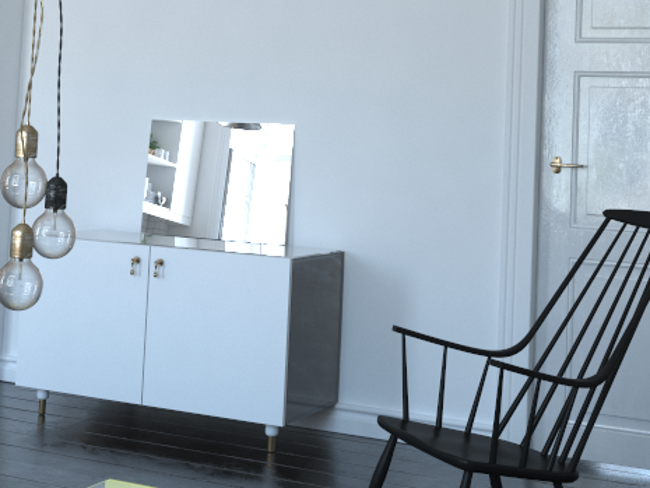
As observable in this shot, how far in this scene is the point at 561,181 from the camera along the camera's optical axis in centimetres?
484

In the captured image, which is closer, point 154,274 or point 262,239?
point 154,274

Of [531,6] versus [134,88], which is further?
[134,88]

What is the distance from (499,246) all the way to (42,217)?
3.11 m

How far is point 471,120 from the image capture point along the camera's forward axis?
16.1 ft

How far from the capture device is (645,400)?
15.7 feet

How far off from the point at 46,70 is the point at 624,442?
2973 mm

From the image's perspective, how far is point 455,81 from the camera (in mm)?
4922

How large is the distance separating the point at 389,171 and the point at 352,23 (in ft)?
2.08

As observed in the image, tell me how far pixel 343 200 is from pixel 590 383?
79.1 inches

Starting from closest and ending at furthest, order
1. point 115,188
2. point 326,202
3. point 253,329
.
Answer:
point 253,329
point 326,202
point 115,188

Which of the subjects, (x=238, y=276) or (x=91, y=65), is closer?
(x=238, y=276)

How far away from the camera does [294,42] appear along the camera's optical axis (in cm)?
518

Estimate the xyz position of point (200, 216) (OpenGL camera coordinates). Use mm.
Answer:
(-537, 121, -5335)

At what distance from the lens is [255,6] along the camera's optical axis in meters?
5.24

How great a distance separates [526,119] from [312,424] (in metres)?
1.52

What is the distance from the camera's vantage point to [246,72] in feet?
17.3

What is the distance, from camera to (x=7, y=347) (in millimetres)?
5803

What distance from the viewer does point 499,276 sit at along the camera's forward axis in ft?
16.1

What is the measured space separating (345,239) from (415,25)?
0.92 metres

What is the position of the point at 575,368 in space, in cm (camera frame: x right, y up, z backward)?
(95, -46, -487)

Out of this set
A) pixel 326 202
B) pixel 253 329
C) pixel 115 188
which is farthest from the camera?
pixel 115 188

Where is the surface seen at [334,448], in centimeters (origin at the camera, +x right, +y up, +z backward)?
(3, -77, -491)
